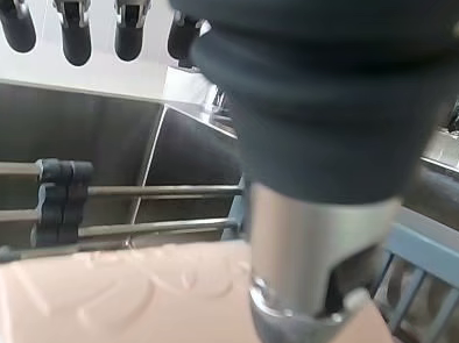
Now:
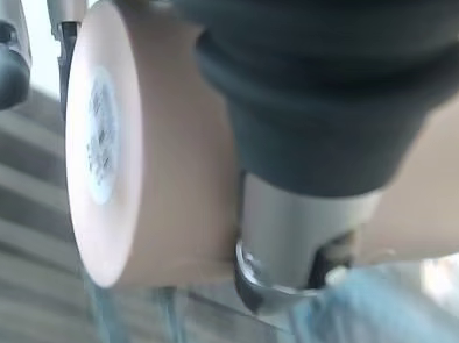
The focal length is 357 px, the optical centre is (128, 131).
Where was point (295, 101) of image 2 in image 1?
on the gripper
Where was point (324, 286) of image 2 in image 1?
on the gripper
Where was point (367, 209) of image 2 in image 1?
on the gripper
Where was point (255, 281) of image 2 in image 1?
on the gripper
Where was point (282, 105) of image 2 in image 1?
on the gripper
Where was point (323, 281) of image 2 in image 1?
on the gripper
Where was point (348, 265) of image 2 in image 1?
on the gripper
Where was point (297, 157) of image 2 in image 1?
on the gripper
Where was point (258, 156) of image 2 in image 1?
on the gripper
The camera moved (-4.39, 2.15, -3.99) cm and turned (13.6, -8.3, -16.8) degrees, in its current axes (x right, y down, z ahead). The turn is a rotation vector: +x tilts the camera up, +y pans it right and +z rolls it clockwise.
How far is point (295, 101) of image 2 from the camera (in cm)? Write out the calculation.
Match in image 1: it moves with the camera, so can't triangulate
Estimated depth ≈ 5.3 cm
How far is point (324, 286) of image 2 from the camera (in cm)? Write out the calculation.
Match in image 1: it moves with the camera, so can't triangulate
Estimated depth ≈ 7.5 cm
